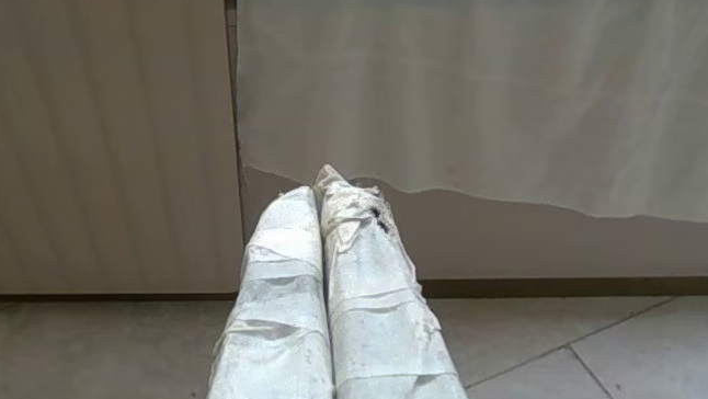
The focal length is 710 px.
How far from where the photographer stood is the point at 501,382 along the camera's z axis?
82.4cm

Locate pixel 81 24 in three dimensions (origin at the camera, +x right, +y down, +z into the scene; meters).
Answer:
(-0.221, -0.142, 0.553)

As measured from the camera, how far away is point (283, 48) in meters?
0.60

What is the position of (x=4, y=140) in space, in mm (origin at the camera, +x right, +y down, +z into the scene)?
(-331, -57, 633)

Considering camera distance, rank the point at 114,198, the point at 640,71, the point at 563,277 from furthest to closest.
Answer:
the point at 563,277, the point at 114,198, the point at 640,71

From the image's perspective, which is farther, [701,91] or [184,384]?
[184,384]

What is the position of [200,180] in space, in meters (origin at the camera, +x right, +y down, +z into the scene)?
(-0.155, -0.019, 0.689)

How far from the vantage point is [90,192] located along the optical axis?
69.0cm

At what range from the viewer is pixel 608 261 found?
0.86 m

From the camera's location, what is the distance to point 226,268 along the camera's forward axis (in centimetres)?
79.3

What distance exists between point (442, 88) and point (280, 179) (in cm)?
18.9

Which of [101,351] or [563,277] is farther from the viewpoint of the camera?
[563,277]

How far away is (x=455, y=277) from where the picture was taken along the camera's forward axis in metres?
0.87

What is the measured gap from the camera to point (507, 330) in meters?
0.87

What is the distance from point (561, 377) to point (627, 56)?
15.06 inches

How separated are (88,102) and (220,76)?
0.12 metres

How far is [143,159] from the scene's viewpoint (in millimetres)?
664

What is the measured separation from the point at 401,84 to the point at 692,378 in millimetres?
510

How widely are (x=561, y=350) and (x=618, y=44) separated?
0.39m

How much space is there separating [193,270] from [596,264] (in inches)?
18.65

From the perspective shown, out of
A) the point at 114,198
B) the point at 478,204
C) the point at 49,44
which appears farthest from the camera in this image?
the point at 478,204

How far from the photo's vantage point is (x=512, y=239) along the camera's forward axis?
2.693 ft

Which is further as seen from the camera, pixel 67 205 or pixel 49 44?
pixel 67 205
